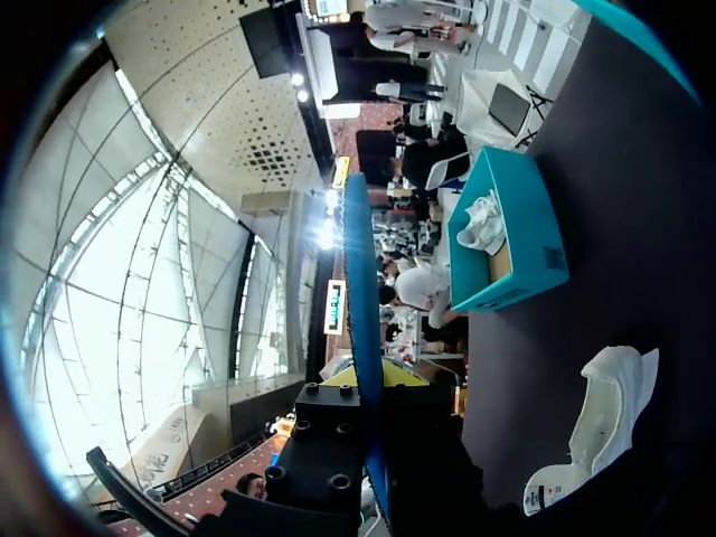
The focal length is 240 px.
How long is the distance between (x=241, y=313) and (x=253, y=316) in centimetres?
47.0

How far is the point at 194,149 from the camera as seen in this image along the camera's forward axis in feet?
12.435

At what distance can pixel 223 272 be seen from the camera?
16.858 feet

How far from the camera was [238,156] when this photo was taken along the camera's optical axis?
5.009m

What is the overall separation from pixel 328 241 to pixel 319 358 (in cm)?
369.3

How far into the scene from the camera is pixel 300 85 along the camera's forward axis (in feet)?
13.139

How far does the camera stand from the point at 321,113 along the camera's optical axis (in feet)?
17.492

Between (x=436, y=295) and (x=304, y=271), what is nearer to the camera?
(x=436, y=295)

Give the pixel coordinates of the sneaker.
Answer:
[604, 420]

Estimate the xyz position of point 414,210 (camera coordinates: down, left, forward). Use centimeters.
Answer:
(-141.0, -87.7, 497.9)

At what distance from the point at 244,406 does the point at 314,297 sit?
391.5cm

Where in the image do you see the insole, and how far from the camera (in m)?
[360, 314], 0.076 m

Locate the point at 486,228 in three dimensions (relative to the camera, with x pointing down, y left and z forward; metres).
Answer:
(-0.120, -0.287, 0.550)

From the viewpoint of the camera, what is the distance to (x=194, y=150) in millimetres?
3816

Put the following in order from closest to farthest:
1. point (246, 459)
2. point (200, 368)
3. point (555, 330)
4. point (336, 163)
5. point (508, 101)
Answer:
point (555, 330)
point (508, 101)
point (246, 459)
point (200, 368)
point (336, 163)

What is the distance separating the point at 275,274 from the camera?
20.979ft

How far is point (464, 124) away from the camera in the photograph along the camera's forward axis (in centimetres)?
129.0

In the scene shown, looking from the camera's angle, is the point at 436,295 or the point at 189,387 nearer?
the point at 436,295

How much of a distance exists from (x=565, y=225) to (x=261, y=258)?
690.7 centimetres
